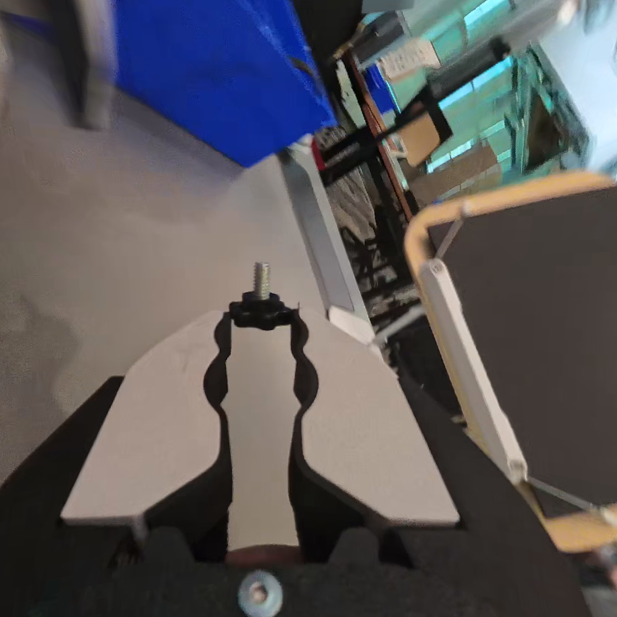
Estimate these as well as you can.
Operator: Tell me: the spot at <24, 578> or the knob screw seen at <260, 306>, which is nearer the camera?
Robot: the spot at <24, 578>
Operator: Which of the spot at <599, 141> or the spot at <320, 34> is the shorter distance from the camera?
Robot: the spot at <320, 34>
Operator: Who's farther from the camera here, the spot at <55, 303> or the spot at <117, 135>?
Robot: the spot at <117, 135>
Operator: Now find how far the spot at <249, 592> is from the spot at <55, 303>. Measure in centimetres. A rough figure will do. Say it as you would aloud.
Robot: sixteen centimetres
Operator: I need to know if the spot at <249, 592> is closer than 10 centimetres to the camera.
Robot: yes
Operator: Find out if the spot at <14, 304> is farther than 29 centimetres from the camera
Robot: no
